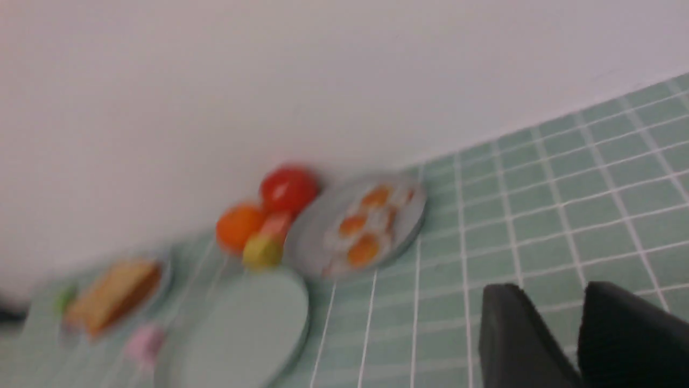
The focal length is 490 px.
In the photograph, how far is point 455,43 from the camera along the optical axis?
1.758 ft

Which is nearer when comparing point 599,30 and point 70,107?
point 599,30

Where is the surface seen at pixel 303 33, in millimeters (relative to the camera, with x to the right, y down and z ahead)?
(-57, -188, 545)

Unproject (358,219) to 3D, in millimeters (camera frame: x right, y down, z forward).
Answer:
(5, 20, 581)

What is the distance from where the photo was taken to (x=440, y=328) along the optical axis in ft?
1.37

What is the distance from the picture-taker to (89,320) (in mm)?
667

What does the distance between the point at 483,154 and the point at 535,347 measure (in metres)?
0.51

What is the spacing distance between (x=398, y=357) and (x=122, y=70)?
1.550ft

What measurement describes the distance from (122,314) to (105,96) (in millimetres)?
293

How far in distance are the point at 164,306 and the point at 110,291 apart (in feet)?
0.31

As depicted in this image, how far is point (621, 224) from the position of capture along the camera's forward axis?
40.6 centimetres

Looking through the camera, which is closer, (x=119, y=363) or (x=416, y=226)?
(x=416, y=226)

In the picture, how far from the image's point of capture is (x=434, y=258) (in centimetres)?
48.6

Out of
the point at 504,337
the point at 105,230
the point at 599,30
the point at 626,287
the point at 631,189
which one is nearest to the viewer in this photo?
the point at 504,337

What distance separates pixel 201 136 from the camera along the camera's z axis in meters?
0.65

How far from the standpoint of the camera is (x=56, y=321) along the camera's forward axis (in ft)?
2.62

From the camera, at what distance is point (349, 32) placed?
539mm

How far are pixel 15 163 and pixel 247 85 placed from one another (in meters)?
0.40

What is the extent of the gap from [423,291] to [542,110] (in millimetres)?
270

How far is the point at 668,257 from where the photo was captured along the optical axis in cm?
36.5

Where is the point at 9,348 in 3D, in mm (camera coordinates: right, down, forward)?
(-574, 242, 812)

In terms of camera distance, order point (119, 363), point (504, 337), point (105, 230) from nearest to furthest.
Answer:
1. point (504, 337)
2. point (119, 363)
3. point (105, 230)

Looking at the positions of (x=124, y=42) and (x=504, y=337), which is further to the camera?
(x=124, y=42)
